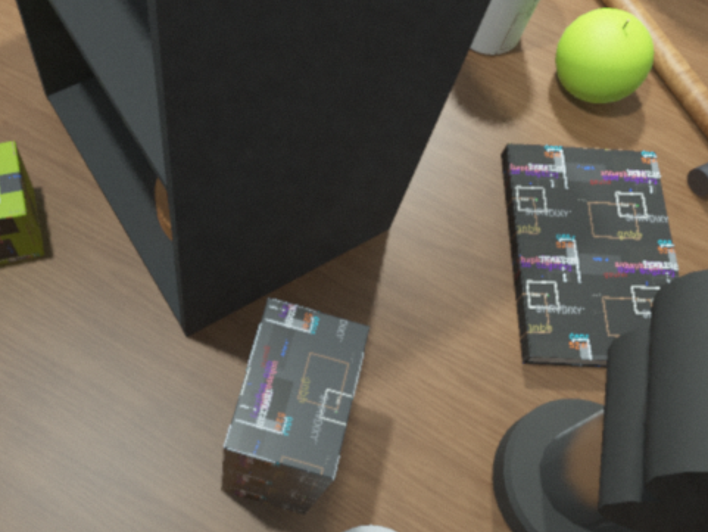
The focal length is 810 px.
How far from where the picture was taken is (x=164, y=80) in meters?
0.34

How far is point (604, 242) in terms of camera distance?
0.71 meters

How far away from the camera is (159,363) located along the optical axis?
24.49 inches

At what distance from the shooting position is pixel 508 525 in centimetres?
61.0

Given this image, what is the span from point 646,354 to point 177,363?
1.115 feet

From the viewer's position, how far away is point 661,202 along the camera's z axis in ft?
2.41

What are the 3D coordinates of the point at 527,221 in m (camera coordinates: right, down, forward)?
(0.147, -0.038, 0.705)

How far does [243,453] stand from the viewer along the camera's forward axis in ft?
1.48

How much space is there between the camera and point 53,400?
597 mm

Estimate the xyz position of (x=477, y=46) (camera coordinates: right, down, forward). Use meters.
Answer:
(0.117, -0.209, 0.786)

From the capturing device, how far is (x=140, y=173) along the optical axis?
2.225ft

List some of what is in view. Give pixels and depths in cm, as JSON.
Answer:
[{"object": "box", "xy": [293, 407], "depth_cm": 46.5}, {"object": "book", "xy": [583, 248], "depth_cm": 70.3}, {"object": "hammer", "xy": [686, 84], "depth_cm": 78.9}]
